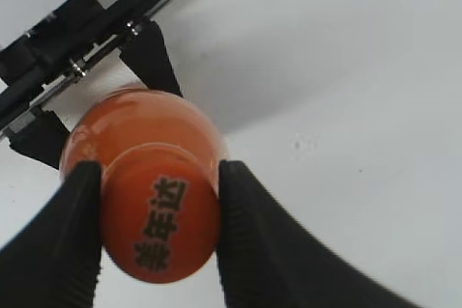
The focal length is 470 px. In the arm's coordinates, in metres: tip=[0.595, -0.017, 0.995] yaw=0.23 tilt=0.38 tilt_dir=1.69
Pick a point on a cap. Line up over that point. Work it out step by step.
Cap: at (159, 219)
Going straight down, the gripper lands at: (162, 199)
Gap right in the picture ≈ -0.002 m
Gap up in the picture ≈ -0.001 m
Picture right, in the arm's axes = (cos(yaw), sin(yaw)) = (cos(0.23), sin(0.23)) = (0.974, 0.228)
Picture up, in the arm's axes = (-sin(yaw), cos(yaw)) = (-0.228, 0.974)
Move = gap right · picture right + gap up · picture up = -0.002 · (0.974, 0.228) + (-0.001) · (-0.228, 0.974) = (-0.002, -0.001) m
New position = tip + move = (0.595, -0.017) + (-0.002, -0.001) = (0.593, -0.018) m
Distance to move = √((-0.002)² + (-0.001)²) = 0.002 m
Already lined up (within 0.02 m)? 0.002 < 0.02, so yes
